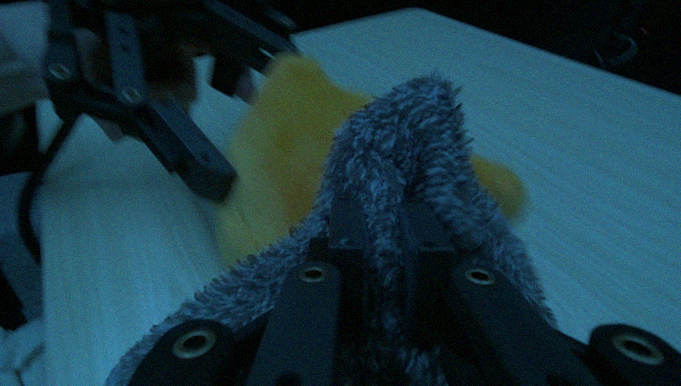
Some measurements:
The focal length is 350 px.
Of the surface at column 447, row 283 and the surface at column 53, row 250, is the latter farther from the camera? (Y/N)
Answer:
Y
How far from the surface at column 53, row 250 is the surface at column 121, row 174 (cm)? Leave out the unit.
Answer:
8.3
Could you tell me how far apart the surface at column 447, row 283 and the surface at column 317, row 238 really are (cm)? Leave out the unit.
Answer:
3.3
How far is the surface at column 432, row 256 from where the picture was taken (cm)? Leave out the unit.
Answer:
6.9
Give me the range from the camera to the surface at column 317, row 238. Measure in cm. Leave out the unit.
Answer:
8.7
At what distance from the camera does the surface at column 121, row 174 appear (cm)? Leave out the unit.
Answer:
30.3
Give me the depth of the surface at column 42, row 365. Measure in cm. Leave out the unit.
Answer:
25.7
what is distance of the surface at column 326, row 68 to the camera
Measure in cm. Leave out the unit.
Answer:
46.0
